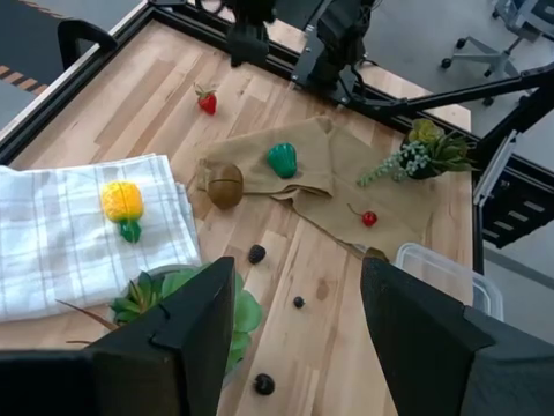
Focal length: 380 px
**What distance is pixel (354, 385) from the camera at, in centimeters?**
48.8 cm

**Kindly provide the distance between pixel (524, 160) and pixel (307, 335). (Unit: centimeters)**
66.1 cm

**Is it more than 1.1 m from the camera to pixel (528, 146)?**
yep

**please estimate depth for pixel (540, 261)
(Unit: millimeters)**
1959 mm

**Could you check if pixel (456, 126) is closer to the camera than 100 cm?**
yep

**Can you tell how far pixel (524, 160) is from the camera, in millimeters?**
828 mm

